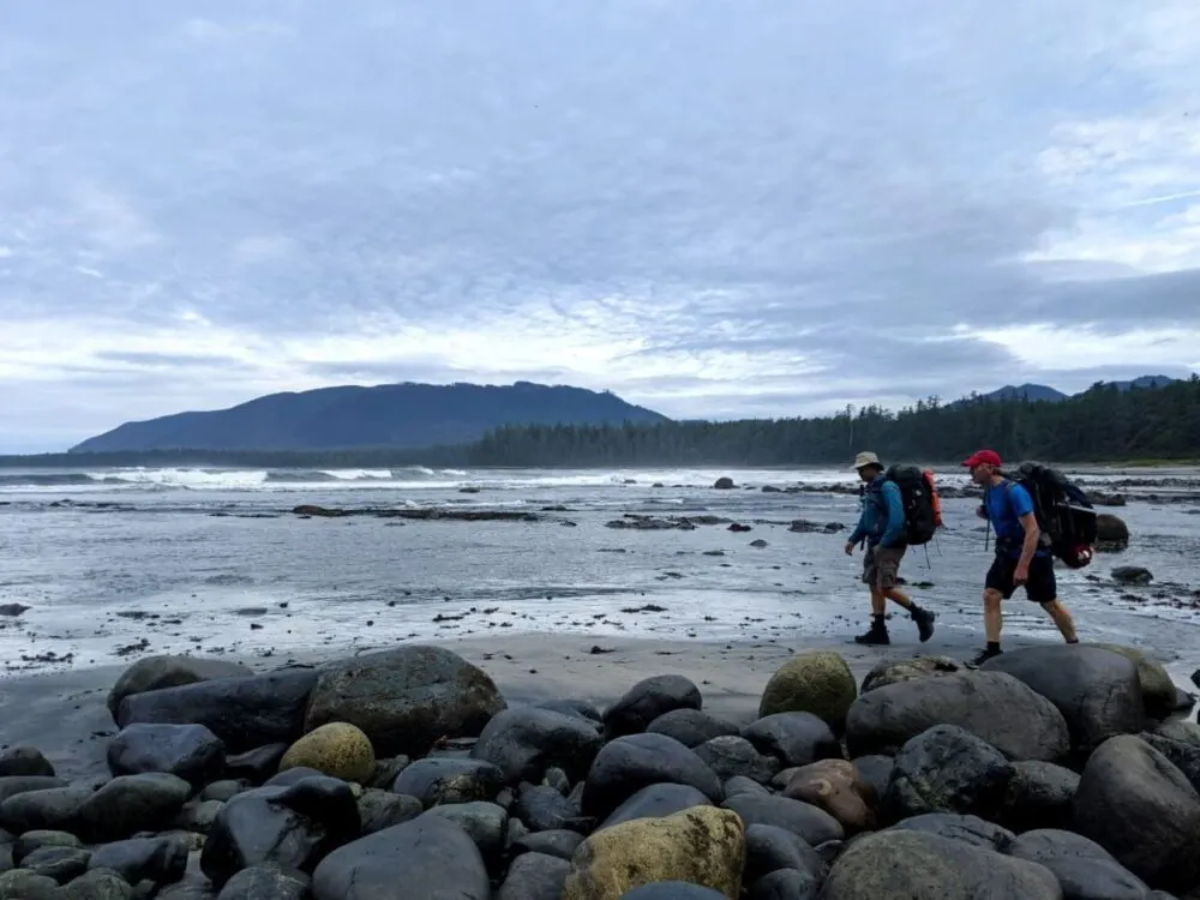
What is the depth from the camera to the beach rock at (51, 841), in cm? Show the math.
Edge pixels: (13, 854), (77, 838)
Physical span across the view ≈ 34.9 cm
Apparent span = √((77 − 13)² + (854 − 838)²) = 66 px
Focal length ≈ 910 px
Distance = focal length × physical span ÷ apparent span = 910 × 34.9 ÷ 66 = 481.2 cm
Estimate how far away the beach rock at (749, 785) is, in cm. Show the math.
Edge pixels: (724, 793), (768, 789)
Physical span across the view ≈ 26.0 cm
Apparent span = √((768 − 724)² + (793 − 789)²) = 44 px
Distance = focal length × physical span ÷ apparent span = 910 × 26.0 ÷ 44 = 537.7 cm
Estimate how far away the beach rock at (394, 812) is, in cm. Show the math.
Edge pixels: (360, 826), (423, 806)
Physical span across the view ≈ 36.3 cm
Apparent span = √((423 − 360)² + (826 − 806)²) = 66 px
Distance = focal length × physical span ÷ apparent span = 910 × 36.3 ÷ 66 = 500.5 cm
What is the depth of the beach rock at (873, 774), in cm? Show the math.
Edge pixels: (878, 754), (878, 800)
Physical span across the view ≈ 28.4 cm
Apparent span = 800 − 754 = 46 px
Distance = focal length × physical span ÷ apparent span = 910 × 28.4 ÷ 46 = 561.8 cm
